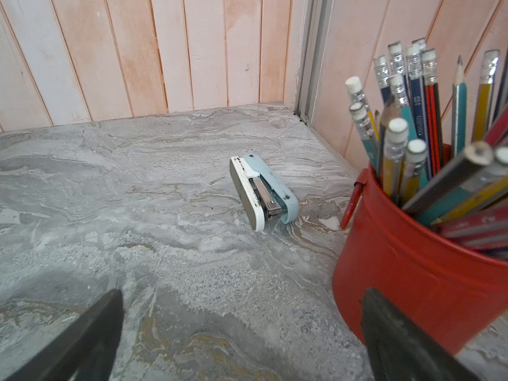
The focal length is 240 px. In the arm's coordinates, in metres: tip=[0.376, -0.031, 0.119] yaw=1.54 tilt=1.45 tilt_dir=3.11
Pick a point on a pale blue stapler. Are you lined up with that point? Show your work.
Pale blue stapler: pixel (263, 193)
Where the gripper would land if lowered straight down: below the image
Gap right in the image ~ 0.024 m
Gap up in the image ~ 0.156 m
Image right, in the arm's axes = (cos(yaw), sin(yaw)) = (cos(1.54), sin(1.54)) = (0.031, 1.000)
Image up, in the arm's axes = (-sin(yaw), cos(yaw)) = (-1.000, 0.031)
Move = gap right * image right + gap up * image up = 0.024 * (0.031, 1.000) + 0.156 * (-1.000, 0.031) = (-0.155, 0.029) m
Target = tip + move = (0.376, -0.031) + (-0.155, 0.029) = (0.221, -0.002) m
Length of the move = sqrt((-0.155)**2 + 0.029**2) = 0.158 m
Lined up (within 0.02 m)? 0.158 >= 0.02, so no
